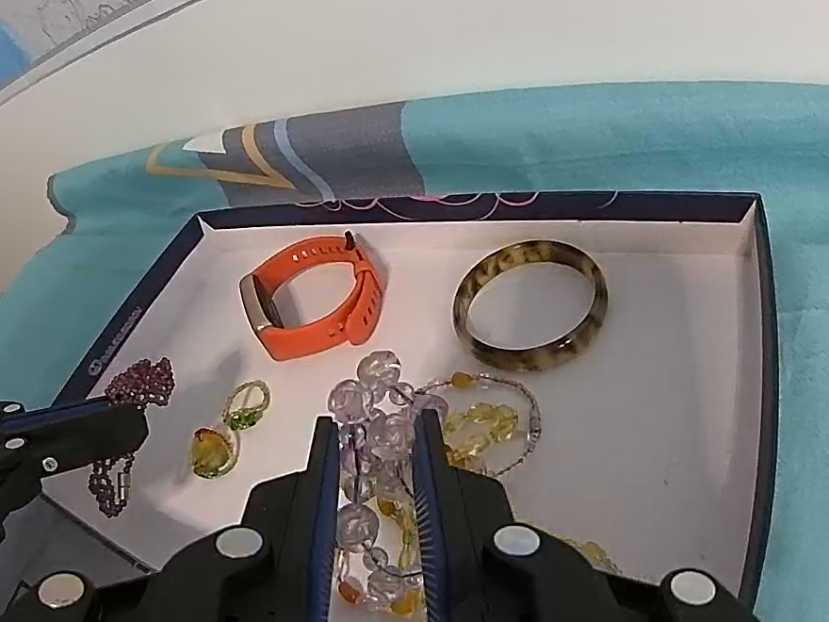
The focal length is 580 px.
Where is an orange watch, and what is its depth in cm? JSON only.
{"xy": [354, 322], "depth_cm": 23.9}
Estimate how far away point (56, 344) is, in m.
0.366
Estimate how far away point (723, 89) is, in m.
0.211
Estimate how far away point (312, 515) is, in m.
0.083
